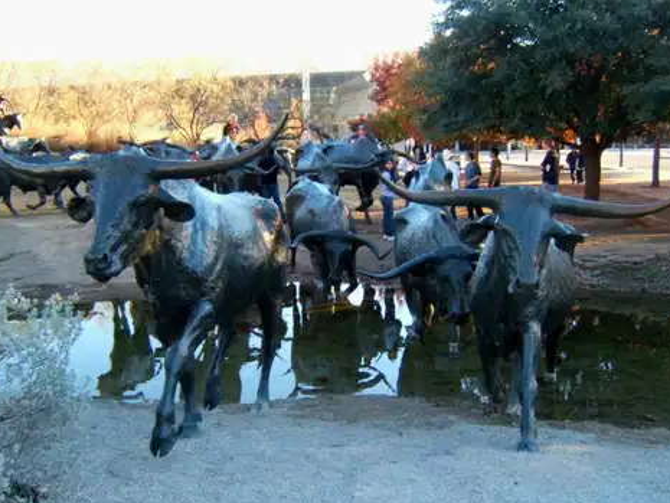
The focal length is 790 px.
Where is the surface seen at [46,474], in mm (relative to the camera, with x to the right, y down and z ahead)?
(-1416, 1098, 3828)

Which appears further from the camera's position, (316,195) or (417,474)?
(316,195)

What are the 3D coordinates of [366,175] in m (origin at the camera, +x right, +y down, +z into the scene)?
(0.79, -1.91, 19.92)

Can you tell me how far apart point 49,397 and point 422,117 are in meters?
16.4

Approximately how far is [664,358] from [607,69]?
997cm

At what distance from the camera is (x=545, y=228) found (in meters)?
5.75

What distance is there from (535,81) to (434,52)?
299 centimetres

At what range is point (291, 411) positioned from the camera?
7.06 m

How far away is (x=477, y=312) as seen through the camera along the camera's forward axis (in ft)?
21.9

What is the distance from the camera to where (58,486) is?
3.93 m

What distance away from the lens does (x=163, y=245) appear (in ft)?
17.2

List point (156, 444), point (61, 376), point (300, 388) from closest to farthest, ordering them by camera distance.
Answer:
point (61, 376)
point (156, 444)
point (300, 388)

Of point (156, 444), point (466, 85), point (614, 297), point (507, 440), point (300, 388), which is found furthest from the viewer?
point (466, 85)

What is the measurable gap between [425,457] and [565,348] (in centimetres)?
460

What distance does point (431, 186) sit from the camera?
11187mm

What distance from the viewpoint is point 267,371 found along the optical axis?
283 inches

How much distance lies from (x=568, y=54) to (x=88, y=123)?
4096cm

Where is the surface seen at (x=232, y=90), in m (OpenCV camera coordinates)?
(-7.36, -11.61, 56.76)

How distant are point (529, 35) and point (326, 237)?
9.08 meters

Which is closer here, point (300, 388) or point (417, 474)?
point (417, 474)

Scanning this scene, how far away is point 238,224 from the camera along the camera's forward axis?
618cm

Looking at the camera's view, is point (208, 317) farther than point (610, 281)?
No

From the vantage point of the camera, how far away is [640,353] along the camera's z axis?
30.8 feet
